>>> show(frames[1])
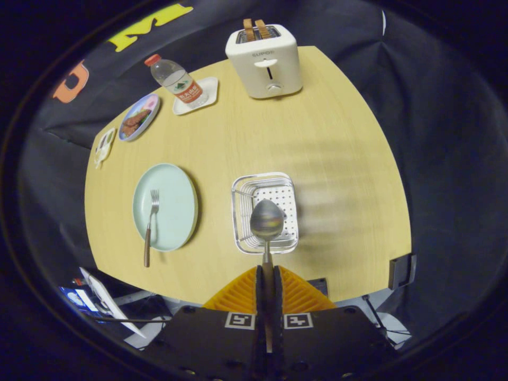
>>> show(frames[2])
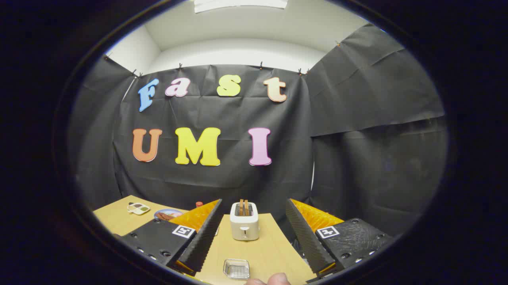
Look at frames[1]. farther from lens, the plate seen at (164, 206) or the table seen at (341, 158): the plate
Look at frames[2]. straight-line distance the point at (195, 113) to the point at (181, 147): 31cm
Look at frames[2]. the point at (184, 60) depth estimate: 91cm
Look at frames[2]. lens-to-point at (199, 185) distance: 79cm
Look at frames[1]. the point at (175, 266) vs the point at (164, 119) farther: the point at (164, 119)
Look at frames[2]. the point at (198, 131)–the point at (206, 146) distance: 15cm
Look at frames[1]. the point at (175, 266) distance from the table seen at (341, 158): 43cm
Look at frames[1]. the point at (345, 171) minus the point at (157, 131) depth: -14cm
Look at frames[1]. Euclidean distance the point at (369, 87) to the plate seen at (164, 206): 72cm
